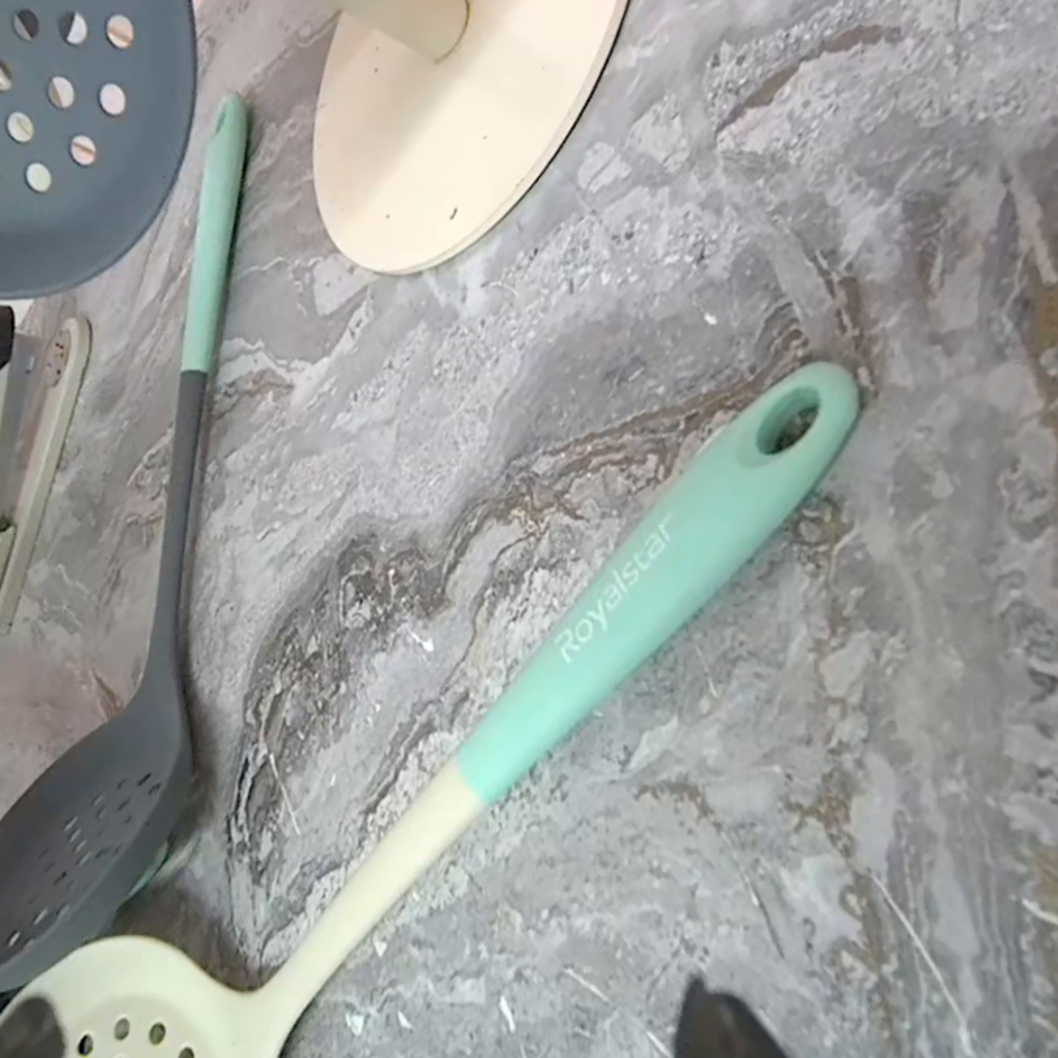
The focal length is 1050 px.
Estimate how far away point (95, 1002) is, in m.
0.319
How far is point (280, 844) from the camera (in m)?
0.307
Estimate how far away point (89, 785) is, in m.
0.361
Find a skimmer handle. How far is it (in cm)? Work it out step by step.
Pixel: (771, 451)
Opposite edges: (463, 779), (848, 374)
Size in the image = sqrt((848 - 463)^2 + (779 - 374)^2) = 559 px
Real size: about 11.0 cm
Depth = focal length * real size / size in the image = 1050 * 11.0 / 559 = 20.7 cm
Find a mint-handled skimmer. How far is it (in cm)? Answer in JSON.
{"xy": [178, 1043], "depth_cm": 30.4}
